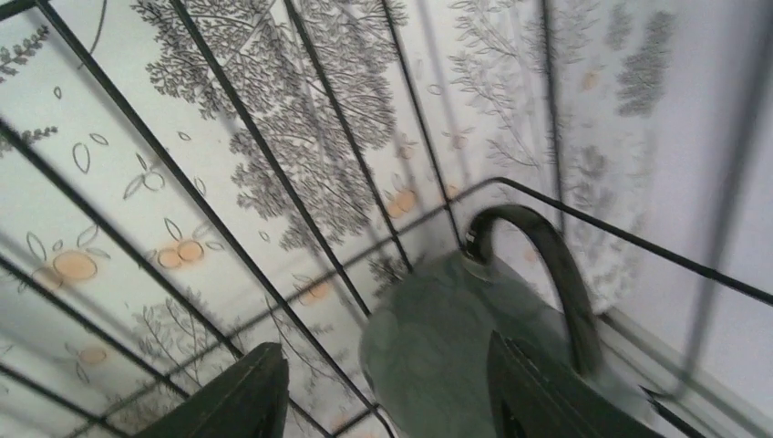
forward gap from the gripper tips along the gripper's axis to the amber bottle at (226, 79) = not visible
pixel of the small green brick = not in frame
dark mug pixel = (438, 357)
